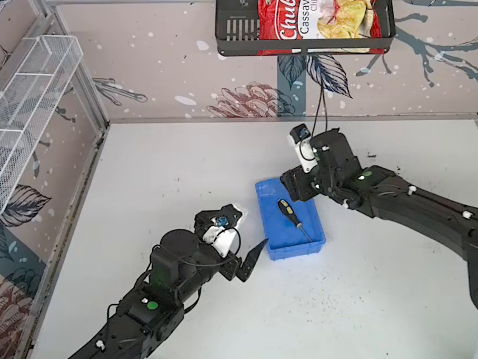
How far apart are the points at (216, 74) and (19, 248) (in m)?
0.645
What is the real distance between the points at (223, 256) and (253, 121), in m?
0.636
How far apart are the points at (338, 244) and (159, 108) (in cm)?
67.9
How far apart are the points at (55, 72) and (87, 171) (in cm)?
42.4
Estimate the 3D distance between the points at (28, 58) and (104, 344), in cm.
64.3
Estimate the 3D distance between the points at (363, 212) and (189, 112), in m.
0.753
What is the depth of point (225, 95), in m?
1.216
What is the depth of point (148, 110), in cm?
124.7
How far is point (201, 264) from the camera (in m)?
0.677
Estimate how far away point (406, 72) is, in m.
1.163
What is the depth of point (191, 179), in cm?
108.9
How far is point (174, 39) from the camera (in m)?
1.071
